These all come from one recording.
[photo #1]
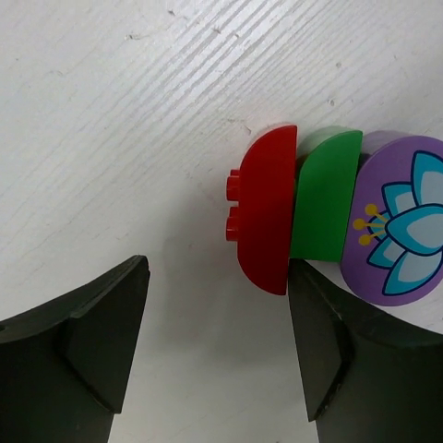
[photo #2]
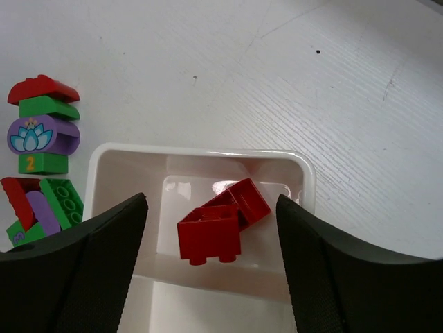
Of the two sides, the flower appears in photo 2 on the left.
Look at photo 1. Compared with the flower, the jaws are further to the left in the image.
